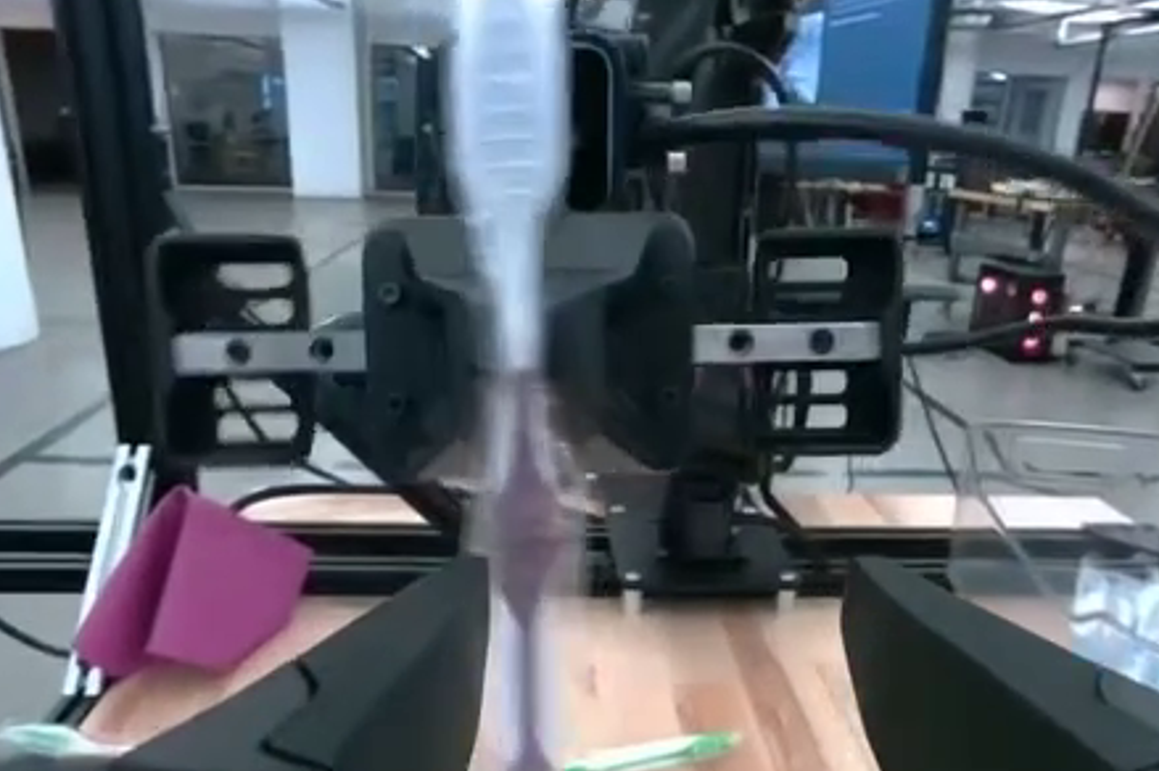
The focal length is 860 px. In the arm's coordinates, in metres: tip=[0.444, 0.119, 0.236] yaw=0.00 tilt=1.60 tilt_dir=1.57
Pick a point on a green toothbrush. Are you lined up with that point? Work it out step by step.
Green toothbrush: pixel (642, 759)
Spot straight below the gripper: below the image
Offset right in the image ≈ 0.023 m
Offset up in the image ≈ 0.268 m
Image right, in the arm's axes = (cos(yaw), sin(yaw)) = (cos(0.00), sin(0.00)) = (1.000, 0.000)
Image up, in the arm's axes = (-sin(yaw), cos(yaw)) = (0.000, 1.000)
Move = offset right × image right + offset up × image up = 0.023 × (1.000, 0.000) + 0.268 × (0.000, 1.000) = (0.023, 0.268) m
Goal = tip + move = (0.444, 0.119) + (0.023, 0.268) = (0.467, 0.387) m
Distance to move = √(0.023² + 0.268²) = 0.269 m
Lined up (within 0.02 m)? 0.269 ≥ 0.02, so no
